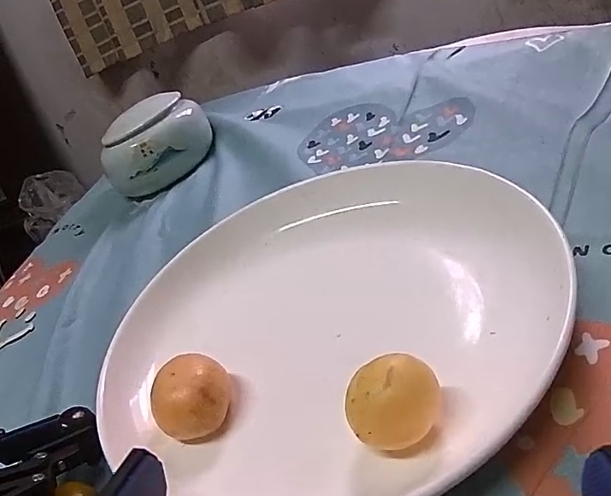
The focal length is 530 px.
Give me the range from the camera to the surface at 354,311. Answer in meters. Depth: 0.285 meters.
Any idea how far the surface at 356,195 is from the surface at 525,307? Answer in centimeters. Roughly 15.1 centimeters in a straight line.
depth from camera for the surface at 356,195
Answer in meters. Approximately 0.348 meters.
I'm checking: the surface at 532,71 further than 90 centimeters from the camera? no
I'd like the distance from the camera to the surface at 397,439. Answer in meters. 0.191 meters.
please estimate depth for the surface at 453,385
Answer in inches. Maybe 8.6 inches.
